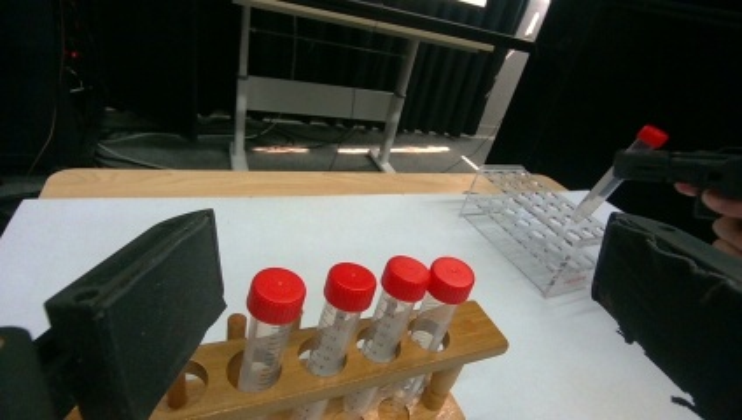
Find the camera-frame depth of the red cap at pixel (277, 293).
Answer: 6 inches
